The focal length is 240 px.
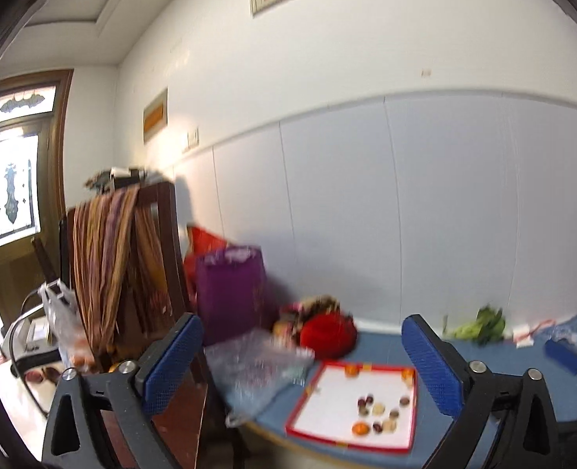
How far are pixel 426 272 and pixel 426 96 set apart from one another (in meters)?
0.545

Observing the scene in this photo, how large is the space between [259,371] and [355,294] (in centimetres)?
43.0

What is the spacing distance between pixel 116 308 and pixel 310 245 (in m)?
0.663

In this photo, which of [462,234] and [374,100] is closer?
[462,234]

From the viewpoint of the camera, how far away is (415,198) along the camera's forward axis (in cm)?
63.7

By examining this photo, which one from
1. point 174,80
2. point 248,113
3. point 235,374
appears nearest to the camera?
point 235,374

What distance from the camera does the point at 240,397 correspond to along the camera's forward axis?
0.495 m

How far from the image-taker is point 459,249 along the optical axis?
1.925 feet

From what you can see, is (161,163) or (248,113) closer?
(248,113)

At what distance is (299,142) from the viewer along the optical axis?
31.84 inches

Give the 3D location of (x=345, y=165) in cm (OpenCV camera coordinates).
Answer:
(18.0, -22.1, 73.8)

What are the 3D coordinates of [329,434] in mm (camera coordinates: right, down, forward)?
(79, 417, 370)

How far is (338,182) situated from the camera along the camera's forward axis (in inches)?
30.10

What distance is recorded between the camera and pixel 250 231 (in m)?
1.019

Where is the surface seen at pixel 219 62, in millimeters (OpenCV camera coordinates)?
(-350, -851, 937)

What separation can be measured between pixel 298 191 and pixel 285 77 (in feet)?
1.485

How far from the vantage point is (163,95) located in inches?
48.52

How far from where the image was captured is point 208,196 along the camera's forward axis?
3.693 feet

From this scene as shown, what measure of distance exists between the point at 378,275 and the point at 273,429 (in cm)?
56.5

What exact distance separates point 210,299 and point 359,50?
0.930m

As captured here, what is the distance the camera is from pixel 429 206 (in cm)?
61.7

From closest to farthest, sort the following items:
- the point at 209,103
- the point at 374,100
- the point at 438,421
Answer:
the point at 438,421, the point at 374,100, the point at 209,103

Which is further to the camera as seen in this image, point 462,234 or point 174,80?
point 174,80
